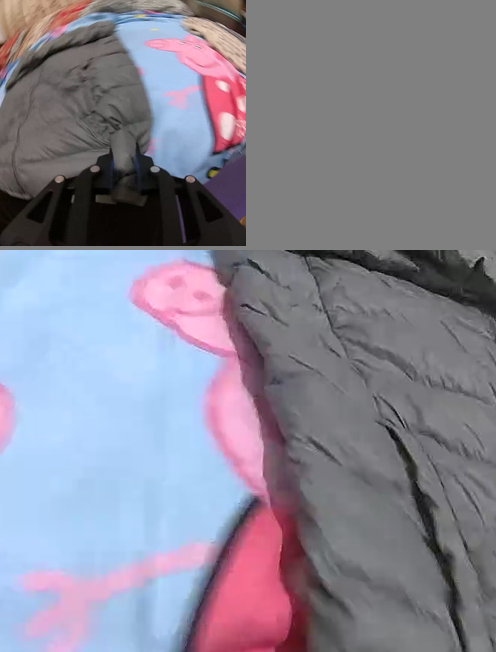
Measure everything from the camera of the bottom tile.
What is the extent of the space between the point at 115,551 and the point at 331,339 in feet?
0.564

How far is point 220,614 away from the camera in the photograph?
15.6 cm

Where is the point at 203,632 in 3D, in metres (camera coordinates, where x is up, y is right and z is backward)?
(-0.063, -0.015, -0.151)

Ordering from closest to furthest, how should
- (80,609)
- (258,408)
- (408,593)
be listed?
1. (80,609)
2. (408,593)
3. (258,408)

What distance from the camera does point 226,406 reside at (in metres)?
0.222

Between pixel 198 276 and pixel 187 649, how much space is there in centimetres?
23.8

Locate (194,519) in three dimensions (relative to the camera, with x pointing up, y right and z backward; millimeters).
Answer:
(-26, -21, -175)

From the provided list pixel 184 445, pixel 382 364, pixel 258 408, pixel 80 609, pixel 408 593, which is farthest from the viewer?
pixel 382 364

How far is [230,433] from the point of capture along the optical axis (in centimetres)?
21.0

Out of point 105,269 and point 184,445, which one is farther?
point 105,269

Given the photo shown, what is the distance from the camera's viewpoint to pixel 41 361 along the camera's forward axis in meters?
0.209

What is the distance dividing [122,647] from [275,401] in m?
0.126

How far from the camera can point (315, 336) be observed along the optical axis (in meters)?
0.256

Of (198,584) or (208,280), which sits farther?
(208,280)

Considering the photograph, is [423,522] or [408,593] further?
[423,522]

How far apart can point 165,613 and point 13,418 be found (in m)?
0.108

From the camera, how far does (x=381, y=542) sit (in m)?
0.181

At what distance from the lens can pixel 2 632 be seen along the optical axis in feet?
0.436

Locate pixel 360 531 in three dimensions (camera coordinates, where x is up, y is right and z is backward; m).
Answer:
(-0.031, 0.045, -0.179)

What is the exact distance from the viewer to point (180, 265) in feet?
0.976

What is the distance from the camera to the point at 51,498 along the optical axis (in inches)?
6.50

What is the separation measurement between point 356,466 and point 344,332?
0.106m

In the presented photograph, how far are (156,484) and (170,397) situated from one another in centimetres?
5.1
